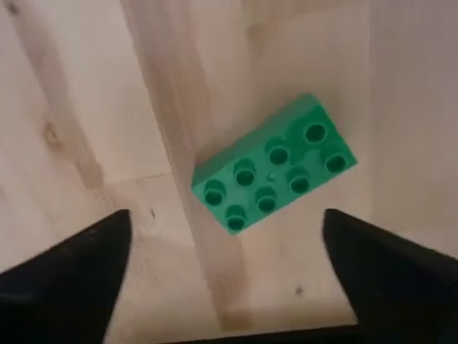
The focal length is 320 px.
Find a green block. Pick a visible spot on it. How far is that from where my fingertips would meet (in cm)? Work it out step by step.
Where the fingertips would meet: pixel (227, 227), depth ~ 11.0 cm
Green block: pixel (294, 154), depth ~ 13.2 cm
Forward = object depth - fingertip depth = 13.2 - 11.0 = 2.2 cm
Right of the fingertips ~ 3.0 cm
Down from the fingertips ~ -2.7 cm
Distance = sqrt(forward**2 + right**2 + down**2) = sqrt(2.2**2 + 3.0**2 + (-2.7)**2) = 4.6 cm
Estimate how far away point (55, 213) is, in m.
0.176
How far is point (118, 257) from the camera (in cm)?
9.2
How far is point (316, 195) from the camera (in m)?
0.163
